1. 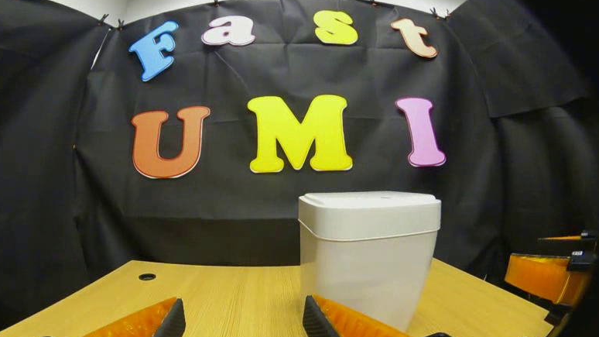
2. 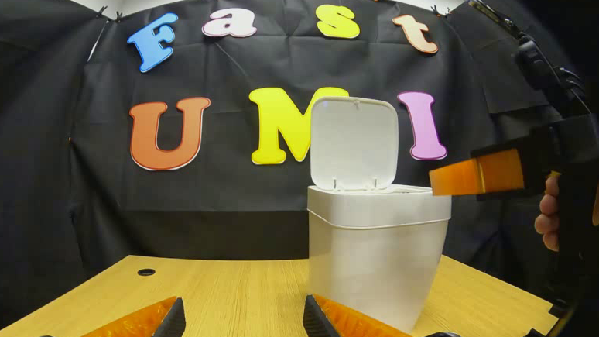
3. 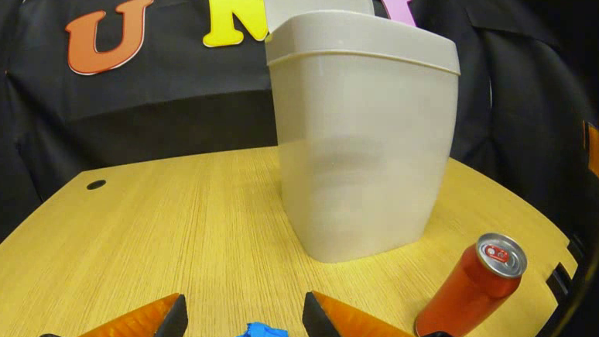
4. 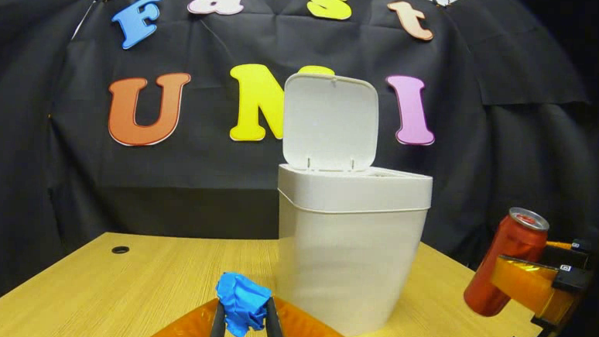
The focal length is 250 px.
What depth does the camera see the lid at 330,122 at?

0.431 m

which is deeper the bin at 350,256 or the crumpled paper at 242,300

The bin

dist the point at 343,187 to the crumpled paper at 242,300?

0.162 m

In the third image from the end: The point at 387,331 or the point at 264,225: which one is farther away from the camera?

The point at 264,225

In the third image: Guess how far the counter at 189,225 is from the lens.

0.308 m

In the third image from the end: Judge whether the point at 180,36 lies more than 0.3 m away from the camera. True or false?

True

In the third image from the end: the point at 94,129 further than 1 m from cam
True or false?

False

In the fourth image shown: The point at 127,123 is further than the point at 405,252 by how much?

0.349 m

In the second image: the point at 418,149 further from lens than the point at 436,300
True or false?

True

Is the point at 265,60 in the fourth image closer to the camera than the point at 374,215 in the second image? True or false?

False

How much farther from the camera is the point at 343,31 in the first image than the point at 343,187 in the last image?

0.634 m

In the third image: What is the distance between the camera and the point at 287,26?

0.185 m

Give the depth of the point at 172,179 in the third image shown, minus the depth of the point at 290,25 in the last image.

-0.305 m

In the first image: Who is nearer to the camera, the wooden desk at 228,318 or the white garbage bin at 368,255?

The white garbage bin

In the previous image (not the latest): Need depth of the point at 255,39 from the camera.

0.576 m

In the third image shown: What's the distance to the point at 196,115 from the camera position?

0.586 m

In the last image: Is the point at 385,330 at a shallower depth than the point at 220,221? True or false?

True

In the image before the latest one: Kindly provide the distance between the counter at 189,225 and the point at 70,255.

0.187 m

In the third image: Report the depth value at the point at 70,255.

0.206 m

